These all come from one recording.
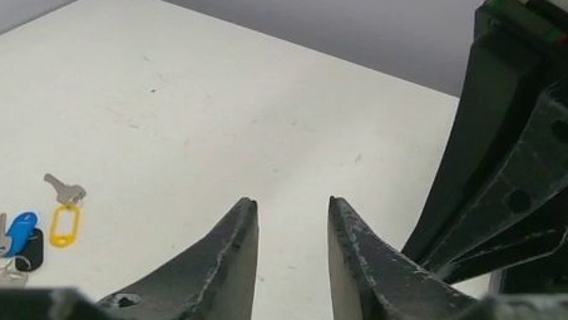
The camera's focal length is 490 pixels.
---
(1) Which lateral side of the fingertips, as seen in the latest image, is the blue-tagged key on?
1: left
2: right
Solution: 1: left
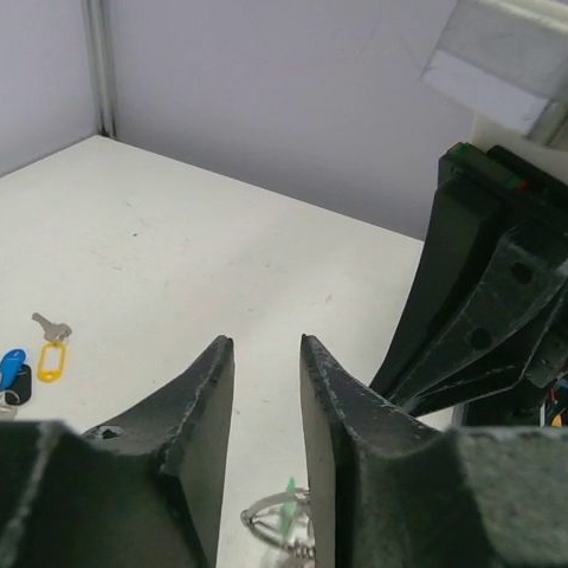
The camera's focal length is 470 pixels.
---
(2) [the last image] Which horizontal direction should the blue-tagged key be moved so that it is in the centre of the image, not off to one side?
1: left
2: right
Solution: 2: right
